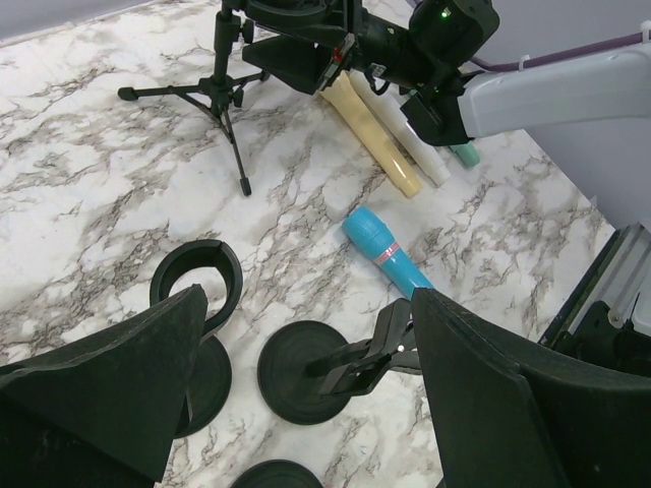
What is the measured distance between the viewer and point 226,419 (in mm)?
397

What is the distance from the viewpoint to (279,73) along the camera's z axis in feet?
1.324

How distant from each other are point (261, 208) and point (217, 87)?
147mm

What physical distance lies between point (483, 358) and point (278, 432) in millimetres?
372

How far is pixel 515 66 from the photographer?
383 mm

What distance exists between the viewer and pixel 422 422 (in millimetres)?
460

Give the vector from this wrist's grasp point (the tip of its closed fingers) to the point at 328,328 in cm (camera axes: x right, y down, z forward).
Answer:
(0.6, 7.2, 30.4)

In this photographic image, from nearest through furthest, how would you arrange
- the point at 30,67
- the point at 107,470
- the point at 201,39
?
the point at 107,470 → the point at 30,67 → the point at 201,39

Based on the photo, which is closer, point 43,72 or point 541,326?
point 43,72

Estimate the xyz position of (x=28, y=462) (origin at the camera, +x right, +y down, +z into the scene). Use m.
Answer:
(-0.047, 0.033, 0.062)

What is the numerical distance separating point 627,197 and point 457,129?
1.535ft

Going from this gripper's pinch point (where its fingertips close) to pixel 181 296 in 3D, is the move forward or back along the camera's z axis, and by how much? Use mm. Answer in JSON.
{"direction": "back", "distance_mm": 20}

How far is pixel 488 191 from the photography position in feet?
2.048

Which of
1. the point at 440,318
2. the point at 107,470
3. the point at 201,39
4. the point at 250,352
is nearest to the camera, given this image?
the point at 107,470

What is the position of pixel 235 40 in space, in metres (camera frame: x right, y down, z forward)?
(-0.092, -0.207, 0.392)

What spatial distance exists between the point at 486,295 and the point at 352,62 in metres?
0.353

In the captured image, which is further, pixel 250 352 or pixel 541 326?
pixel 541 326

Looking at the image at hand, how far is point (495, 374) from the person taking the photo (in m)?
0.079

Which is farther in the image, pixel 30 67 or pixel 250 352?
pixel 30 67

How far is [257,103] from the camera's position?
544mm

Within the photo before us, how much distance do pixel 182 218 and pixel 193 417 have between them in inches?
8.43

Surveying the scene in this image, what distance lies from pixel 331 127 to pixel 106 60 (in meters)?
0.299

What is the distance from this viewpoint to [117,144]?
0.461 m

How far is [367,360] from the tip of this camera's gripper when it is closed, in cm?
9.7

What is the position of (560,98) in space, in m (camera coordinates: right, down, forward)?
(0.207, -0.134, 0.350)

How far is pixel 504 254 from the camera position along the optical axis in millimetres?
589

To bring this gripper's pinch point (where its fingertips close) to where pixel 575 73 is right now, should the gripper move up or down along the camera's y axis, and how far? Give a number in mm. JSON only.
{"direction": "up", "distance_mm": 166}
